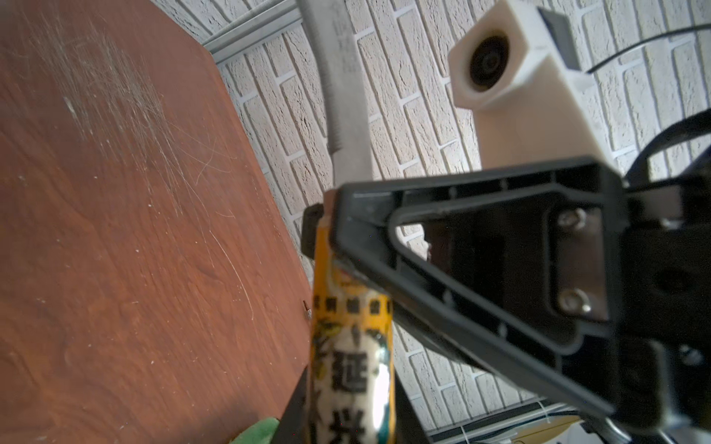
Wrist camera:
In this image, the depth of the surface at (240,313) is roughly 11 inches.
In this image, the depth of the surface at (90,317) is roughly 6 inches.
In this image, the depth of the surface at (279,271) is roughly 17 inches.
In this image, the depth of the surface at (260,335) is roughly 12 inches.
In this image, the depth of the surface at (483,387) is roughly 25 inches.
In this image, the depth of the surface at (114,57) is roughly 10 inches.
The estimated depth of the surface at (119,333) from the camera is 7 inches.
